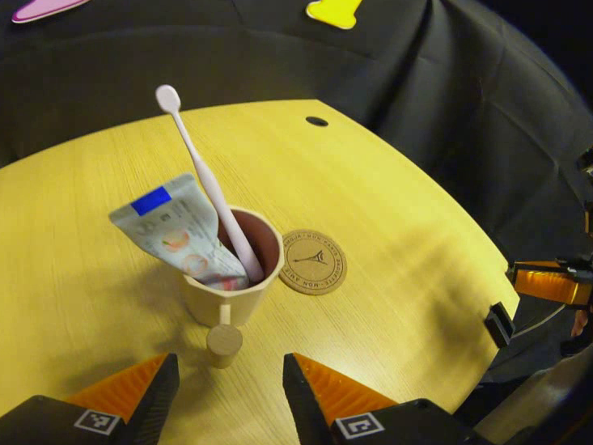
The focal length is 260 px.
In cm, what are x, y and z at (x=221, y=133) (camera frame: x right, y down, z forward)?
(-12.6, -18.5, 42.5)

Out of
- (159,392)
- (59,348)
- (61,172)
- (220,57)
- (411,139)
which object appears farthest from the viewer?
(411,139)

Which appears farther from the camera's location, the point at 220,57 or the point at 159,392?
the point at 220,57

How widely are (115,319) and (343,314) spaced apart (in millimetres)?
236

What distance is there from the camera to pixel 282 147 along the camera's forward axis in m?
0.438

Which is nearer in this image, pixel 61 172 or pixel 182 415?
pixel 182 415

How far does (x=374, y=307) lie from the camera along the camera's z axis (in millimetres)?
279

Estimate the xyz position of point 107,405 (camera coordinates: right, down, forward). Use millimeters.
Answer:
(-69, 82, 55)

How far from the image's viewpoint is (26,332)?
0.129 meters

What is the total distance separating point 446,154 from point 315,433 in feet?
3.054

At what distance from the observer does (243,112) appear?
49.2cm

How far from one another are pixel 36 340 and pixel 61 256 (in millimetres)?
116

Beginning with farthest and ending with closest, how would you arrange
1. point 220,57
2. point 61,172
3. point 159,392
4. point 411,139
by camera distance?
point 411,139 → point 220,57 → point 61,172 → point 159,392

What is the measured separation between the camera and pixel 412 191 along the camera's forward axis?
0.465 metres

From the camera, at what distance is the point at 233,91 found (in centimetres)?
46.0

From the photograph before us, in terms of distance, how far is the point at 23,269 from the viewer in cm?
16.8

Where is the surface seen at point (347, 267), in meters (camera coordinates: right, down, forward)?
(0.063, 0.060, 0.306)

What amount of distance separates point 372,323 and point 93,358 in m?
0.294

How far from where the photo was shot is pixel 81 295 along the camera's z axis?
184mm

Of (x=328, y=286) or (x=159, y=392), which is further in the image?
(x=328, y=286)

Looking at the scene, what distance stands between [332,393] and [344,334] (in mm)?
167

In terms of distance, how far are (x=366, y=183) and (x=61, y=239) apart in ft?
1.519

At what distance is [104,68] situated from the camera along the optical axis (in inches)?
9.39
